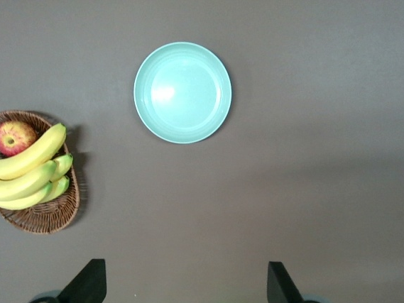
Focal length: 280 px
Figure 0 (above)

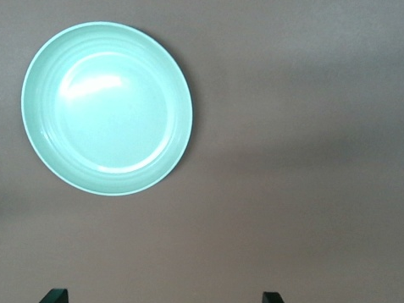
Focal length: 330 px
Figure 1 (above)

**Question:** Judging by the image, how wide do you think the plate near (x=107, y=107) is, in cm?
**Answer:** 19.9 centimetres.

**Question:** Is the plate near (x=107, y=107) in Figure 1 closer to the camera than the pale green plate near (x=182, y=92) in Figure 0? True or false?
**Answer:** True.

